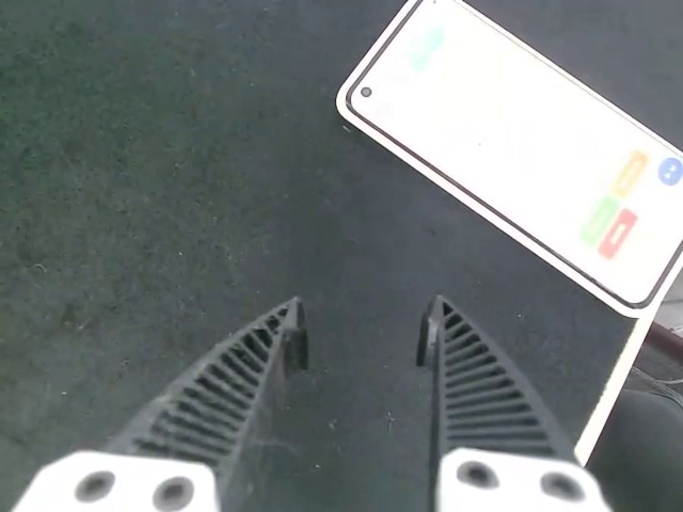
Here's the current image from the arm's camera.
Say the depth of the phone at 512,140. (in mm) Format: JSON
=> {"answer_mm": 213}
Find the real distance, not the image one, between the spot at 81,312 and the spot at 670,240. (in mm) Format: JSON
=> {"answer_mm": 251}
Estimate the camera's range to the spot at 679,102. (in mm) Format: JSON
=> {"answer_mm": 220}
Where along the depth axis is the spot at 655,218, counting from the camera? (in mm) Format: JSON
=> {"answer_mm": 211}
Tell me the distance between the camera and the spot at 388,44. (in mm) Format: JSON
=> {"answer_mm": 216}
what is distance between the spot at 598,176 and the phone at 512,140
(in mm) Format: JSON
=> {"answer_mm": 40}
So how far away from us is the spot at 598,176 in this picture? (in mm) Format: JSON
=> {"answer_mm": 212}
